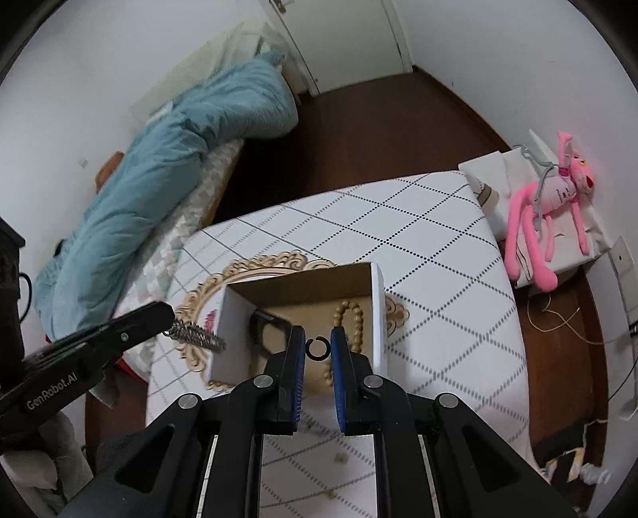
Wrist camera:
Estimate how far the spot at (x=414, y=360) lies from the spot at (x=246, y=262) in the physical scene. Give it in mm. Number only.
284

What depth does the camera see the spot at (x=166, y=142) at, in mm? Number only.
494

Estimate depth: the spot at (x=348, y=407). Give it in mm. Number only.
71

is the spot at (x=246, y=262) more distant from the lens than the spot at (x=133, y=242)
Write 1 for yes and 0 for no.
0

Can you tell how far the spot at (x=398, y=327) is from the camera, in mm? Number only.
251

